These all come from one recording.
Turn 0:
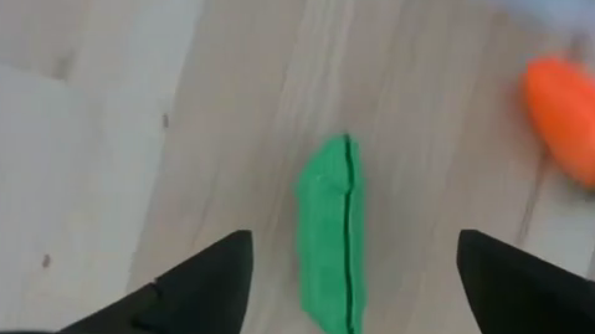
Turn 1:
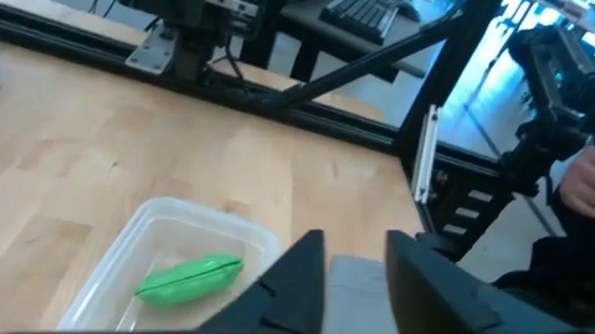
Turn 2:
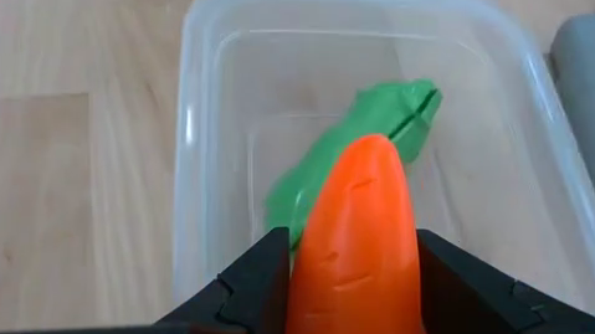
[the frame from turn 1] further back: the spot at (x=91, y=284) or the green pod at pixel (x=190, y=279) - the green pod at pixel (x=190, y=279)
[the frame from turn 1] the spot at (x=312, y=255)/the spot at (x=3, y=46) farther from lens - the spot at (x=3, y=46)
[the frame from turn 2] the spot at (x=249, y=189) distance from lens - 0.157 metres
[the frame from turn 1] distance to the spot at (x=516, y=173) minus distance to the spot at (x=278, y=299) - 0.627 metres
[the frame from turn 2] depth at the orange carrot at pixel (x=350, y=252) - 0.088 metres
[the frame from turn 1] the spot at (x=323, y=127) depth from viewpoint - 0.629 metres
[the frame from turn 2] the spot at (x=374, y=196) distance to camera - 0.093 metres
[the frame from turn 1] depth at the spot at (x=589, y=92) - 0.569 metres
